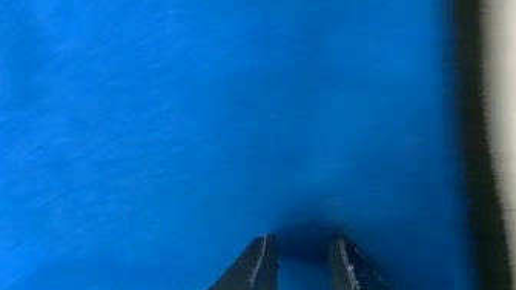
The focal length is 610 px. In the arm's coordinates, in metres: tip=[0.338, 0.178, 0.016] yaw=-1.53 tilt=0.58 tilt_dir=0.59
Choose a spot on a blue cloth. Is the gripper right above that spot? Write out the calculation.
Blue cloth: at (122, 40)
Where the gripper would land: (309, 241)
Error right in the picture ≈ -0.047 m
Error up in the picture ≈ 0.049 m
Picture right, in the arm's axes = (cos(yaw), sin(yaw)) = (cos(-1.53), sin(-1.53)) = (0.041, -0.999)
Picture up, in the arm's axes = (-sin(yaw), cos(yaw)) = (0.999, 0.041)
Move = error right × picture right + error up × picture up = -0.047 × (0.041, -0.999) + 0.049 × (0.999, 0.041) = (0.047, 0.049) m
Goal = tip + move = (0.338, 0.178) + (0.047, 0.049) = (0.385, 0.227) m
Length of the move = √(0.047² + 0.049²) = 0.068 m
Lined up (within 0.02 m)? 0.068 ≥ 0.02, so no
